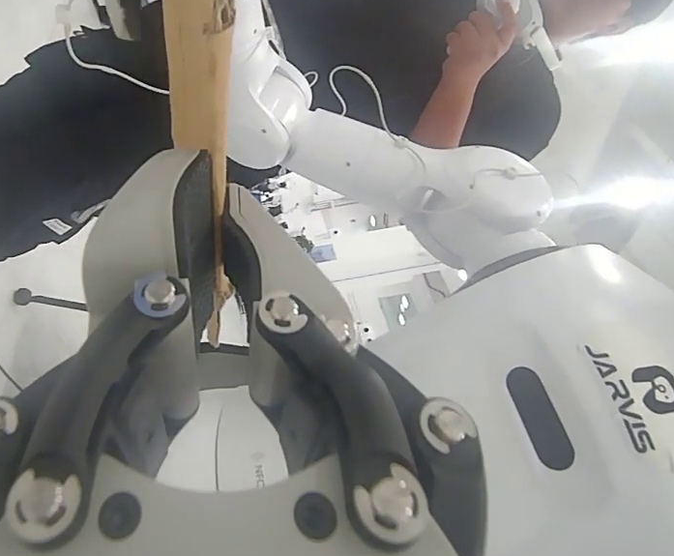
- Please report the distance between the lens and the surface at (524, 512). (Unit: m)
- 0.368 m
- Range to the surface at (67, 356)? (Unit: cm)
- 177.4 cm
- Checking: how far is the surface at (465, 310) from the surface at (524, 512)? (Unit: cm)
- 15.3 cm
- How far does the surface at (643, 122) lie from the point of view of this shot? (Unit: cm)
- 454.8 cm
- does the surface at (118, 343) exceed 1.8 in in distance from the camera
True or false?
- True
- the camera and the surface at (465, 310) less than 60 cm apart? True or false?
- True
